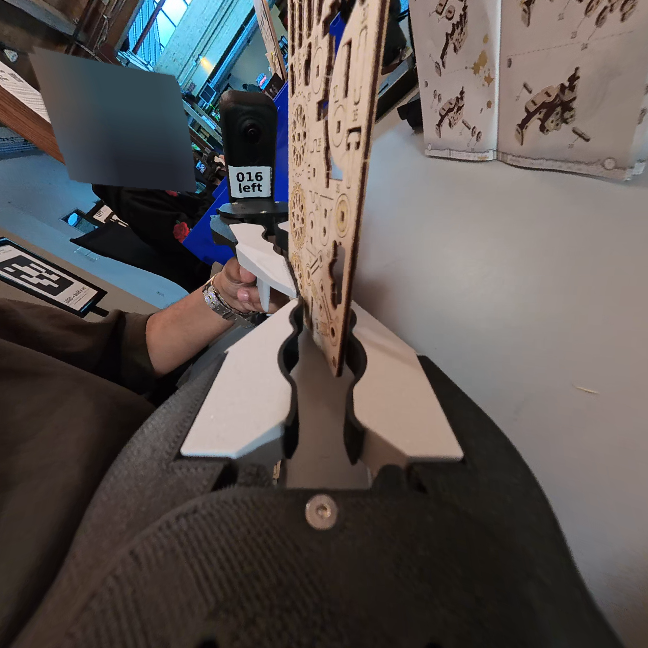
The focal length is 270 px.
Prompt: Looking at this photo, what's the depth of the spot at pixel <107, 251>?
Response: roughly 1087 mm

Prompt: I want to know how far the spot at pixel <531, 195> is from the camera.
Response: roughly 163 mm

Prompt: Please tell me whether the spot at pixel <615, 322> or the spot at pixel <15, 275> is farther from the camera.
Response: the spot at pixel <15, 275>

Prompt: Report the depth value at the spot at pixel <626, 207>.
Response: roughly 124 mm

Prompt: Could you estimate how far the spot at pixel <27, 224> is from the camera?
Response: roughly 3371 mm

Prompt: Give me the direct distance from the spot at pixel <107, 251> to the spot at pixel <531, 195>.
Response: roughly 1372 mm

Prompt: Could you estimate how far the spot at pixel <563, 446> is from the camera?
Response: roughly 100 mm

